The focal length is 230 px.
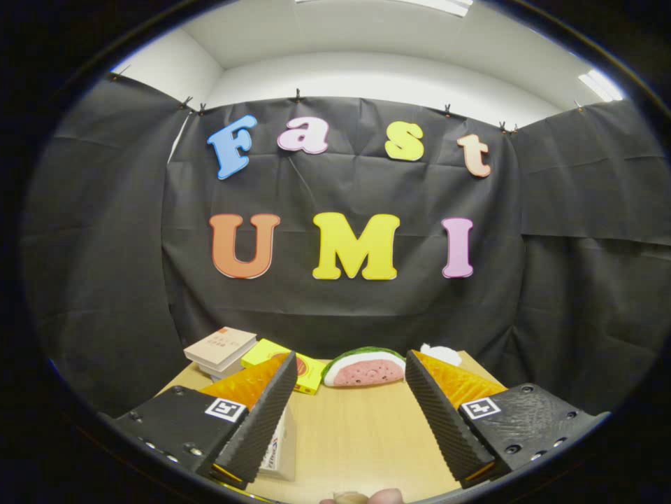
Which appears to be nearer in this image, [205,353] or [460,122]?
[205,353]

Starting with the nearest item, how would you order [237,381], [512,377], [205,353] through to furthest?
[237,381] → [205,353] → [512,377]

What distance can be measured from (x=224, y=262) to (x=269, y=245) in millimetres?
235

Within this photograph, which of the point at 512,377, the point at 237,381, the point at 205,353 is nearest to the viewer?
the point at 237,381

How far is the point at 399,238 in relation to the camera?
3.007ft

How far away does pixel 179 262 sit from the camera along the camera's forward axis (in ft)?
2.872

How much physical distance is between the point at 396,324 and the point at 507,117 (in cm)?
166.1

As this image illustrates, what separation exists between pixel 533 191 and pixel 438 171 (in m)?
0.586

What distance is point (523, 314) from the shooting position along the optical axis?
0.846 m

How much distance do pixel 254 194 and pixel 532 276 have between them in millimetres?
1446

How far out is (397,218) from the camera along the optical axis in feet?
2.996

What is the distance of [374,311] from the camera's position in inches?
35.68

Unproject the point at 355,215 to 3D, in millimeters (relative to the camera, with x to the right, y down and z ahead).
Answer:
(80, -172, 910)

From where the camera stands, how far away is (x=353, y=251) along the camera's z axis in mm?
914

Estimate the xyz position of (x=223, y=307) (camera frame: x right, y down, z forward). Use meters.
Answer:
(-0.518, 0.285, 0.908)

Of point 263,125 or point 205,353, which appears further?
point 263,125

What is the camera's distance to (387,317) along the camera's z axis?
35.71 inches

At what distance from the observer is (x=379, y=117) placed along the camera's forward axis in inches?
34.55

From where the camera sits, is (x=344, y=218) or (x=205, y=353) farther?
(x=344, y=218)

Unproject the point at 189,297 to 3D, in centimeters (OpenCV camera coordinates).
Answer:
(-72.6, 24.5, 91.1)

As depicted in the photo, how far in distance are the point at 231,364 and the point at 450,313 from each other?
0.957m

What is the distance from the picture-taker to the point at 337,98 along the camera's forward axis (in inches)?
33.87

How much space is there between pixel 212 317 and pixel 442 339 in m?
1.115
